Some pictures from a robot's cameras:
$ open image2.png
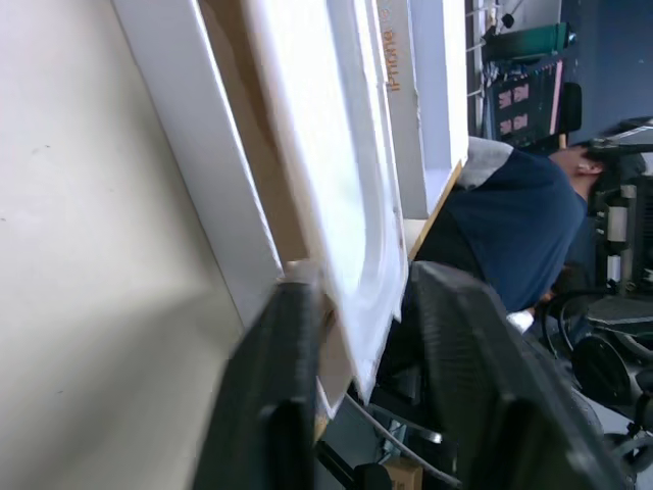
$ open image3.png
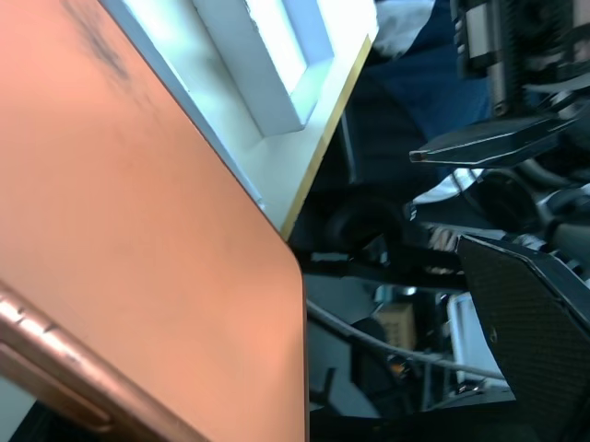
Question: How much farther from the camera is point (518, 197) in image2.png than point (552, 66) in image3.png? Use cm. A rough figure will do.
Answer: 76 cm

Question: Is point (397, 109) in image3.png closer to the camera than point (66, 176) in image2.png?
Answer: No

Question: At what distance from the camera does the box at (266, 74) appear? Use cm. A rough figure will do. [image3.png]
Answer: 21 cm

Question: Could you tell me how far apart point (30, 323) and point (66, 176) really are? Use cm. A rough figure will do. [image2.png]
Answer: 3 cm

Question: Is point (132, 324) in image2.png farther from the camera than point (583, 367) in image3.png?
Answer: Yes

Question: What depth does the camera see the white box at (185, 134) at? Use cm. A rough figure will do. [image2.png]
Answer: 9 cm

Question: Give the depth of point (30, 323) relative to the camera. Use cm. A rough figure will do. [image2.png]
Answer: 7 cm

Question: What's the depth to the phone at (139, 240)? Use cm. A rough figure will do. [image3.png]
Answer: 11 cm

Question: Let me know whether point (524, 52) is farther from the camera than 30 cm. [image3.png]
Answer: No

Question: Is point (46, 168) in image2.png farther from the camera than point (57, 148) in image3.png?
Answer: No

